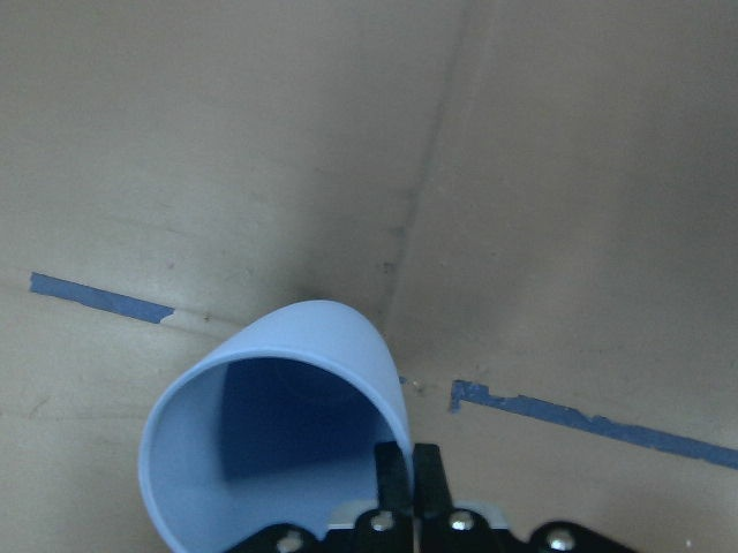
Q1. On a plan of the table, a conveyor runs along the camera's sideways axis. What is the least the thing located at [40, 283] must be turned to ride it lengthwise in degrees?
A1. 15

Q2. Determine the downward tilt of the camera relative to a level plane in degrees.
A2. 84

